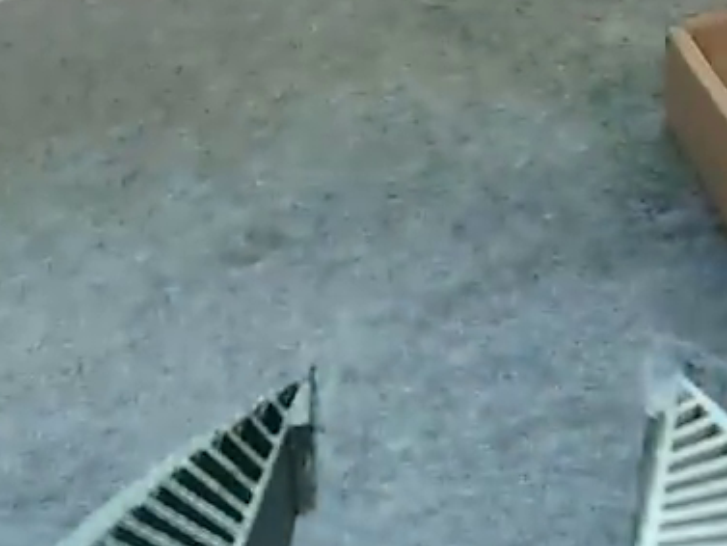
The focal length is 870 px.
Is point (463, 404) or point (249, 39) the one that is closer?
point (463, 404)

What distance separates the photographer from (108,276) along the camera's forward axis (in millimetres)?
317

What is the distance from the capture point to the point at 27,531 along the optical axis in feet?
0.844

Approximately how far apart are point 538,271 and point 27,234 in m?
0.199

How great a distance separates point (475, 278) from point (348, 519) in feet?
0.289

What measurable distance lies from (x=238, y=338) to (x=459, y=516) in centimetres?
9.6

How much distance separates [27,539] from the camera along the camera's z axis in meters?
0.256

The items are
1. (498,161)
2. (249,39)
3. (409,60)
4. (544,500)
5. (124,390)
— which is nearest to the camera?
(544,500)

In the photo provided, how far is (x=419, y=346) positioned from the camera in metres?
0.269

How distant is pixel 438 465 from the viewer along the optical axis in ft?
0.799

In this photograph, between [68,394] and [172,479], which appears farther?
[68,394]

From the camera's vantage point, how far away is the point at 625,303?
0.264m

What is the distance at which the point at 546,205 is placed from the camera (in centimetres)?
29.5

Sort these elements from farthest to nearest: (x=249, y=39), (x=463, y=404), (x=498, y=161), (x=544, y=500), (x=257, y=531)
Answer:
1. (x=249, y=39)
2. (x=498, y=161)
3. (x=463, y=404)
4. (x=544, y=500)
5. (x=257, y=531)

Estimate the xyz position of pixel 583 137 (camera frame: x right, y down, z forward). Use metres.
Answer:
(0.078, -0.048, 0.311)

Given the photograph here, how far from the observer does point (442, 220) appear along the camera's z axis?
11.81 inches

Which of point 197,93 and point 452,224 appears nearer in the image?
point 452,224

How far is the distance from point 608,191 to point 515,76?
0.072m

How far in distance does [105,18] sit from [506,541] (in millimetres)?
328

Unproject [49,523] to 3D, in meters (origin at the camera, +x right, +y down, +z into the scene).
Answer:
(-0.093, 0.075, 0.258)

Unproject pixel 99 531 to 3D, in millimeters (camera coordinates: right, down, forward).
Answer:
(-30, 29, 97)

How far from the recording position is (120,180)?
0.349 m

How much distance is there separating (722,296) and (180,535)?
0.205 m
